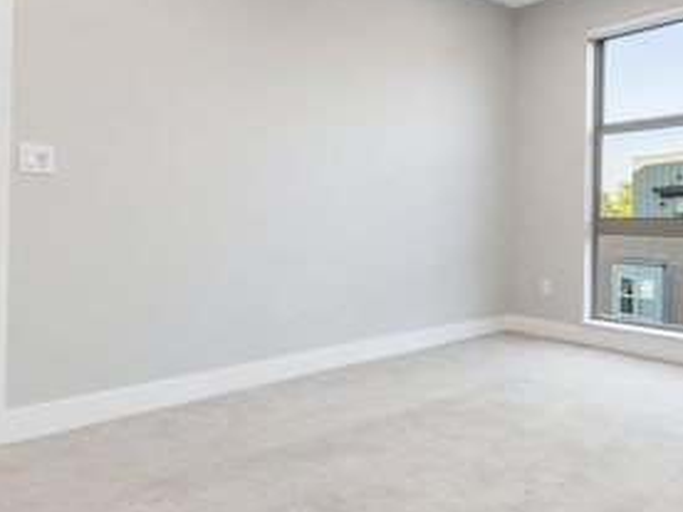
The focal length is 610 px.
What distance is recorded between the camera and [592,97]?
4.39m

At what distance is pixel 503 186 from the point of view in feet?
16.0

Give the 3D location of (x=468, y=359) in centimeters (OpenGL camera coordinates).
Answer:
(86, -67, -396)

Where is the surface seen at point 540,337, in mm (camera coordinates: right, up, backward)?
(1586, -631, -4660)

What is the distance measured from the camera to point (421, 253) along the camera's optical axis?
433cm

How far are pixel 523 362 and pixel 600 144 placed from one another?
1.83 m

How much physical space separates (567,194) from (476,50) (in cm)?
133

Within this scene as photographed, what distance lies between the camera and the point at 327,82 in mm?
3718

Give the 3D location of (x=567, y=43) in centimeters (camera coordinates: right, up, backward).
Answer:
(178, 166, -445)

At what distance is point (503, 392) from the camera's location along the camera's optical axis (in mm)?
3229

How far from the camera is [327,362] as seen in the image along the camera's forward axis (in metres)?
3.80

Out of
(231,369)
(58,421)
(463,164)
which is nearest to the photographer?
(58,421)

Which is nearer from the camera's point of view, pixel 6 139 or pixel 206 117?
pixel 6 139

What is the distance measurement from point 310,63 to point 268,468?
2.31 m

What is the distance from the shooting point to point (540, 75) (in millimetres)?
4666

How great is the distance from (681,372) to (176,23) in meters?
3.48

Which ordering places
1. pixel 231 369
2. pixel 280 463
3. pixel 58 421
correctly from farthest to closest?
pixel 231 369 → pixel 58 421 → pixel 280 463

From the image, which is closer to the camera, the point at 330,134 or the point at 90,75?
the point at 90,75

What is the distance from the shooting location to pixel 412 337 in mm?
4268

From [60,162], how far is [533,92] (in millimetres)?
3480

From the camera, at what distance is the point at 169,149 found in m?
3.13

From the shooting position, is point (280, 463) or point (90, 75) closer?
point (280, 463)

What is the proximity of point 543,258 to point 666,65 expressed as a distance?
5.57 feet
